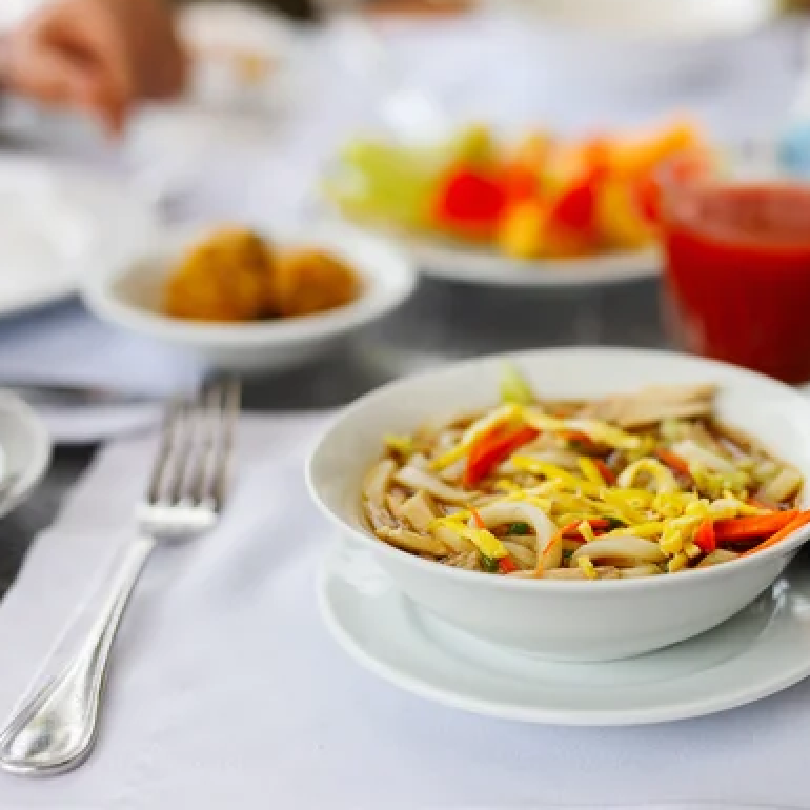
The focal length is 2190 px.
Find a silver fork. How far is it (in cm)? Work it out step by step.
Location: (156, 520)
Endpoints: (26, 773), (232, 381)
Size in the image = √((232 - 26)² + (773 - 381)²) = 443 px
Physical size ≈ 14.0 cm
Distance from the camera = focal length × physical size / size in the image = 2190 × 14.0 / 443 = 69.2 cm
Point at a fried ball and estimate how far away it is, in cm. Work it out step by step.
Location: (224, 278)
Endpoints: (165, 308), (270, 257)
Size in the image = √((270 - 165)² + (308 - 257)²) = 117 px
Physical size ≈ 4.2 cm
Distance from the camera = focal length × physical size / size in the image = 2190 × 4.2 / 117 = 78.6 cm
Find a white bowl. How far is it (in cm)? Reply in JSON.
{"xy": [573, 600], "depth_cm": 57.4}
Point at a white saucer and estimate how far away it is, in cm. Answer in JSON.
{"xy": [592, 689], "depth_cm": 59.3}
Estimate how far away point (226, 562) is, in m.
0.672
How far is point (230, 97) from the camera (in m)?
1.134
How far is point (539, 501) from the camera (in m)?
0.624
